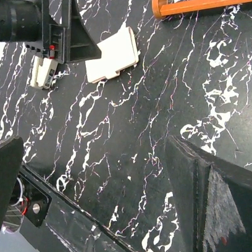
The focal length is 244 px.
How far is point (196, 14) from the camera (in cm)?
38.6
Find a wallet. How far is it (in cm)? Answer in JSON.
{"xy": [113, 56], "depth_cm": 44.1}
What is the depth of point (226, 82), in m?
0.344
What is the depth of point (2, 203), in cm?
11.7
